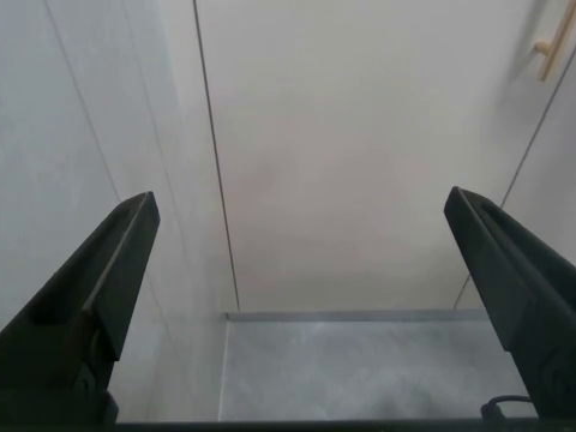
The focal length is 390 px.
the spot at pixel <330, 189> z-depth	23.1in.
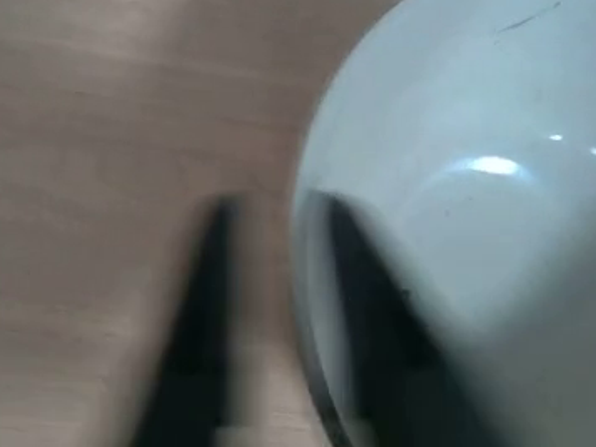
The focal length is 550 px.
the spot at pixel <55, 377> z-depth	6.6in.
